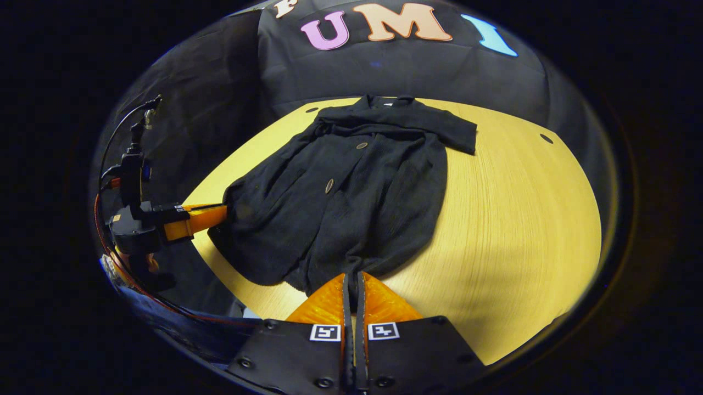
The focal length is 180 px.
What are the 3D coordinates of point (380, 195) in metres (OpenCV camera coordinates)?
(0.034, -0.023, 0.186)

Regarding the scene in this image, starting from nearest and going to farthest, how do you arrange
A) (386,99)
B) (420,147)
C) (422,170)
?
(422,170)
(420,147)
(386,99)

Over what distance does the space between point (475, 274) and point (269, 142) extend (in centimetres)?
52.2

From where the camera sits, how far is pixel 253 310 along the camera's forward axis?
5.57 inches

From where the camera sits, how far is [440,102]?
42.2 cm

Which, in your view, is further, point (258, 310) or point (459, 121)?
point (459, 121)

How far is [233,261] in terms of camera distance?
182 mm

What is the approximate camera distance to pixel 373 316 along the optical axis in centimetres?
8.1

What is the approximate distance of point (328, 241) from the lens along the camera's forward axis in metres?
0.16

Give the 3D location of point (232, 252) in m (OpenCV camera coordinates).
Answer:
(-0.146, 0.054, 0.190)

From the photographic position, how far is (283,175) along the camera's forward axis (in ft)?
0.88

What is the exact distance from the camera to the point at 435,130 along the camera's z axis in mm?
243

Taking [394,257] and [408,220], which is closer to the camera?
[394,257]

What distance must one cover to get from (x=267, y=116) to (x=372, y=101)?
2.814ft

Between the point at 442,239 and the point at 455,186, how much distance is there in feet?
0.28

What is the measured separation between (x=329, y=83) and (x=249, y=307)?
1040mm

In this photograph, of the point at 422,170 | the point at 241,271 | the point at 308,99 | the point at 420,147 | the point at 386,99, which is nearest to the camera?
the point at 241,271

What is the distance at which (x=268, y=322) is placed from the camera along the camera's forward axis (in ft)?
0.21

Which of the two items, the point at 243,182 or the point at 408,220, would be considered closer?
the point at 408,220

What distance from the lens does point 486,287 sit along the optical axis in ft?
0.35

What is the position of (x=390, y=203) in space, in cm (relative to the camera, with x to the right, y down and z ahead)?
(4.4, -1.4, 18.1)

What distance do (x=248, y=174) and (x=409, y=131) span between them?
300mm

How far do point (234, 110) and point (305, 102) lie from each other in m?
0.42
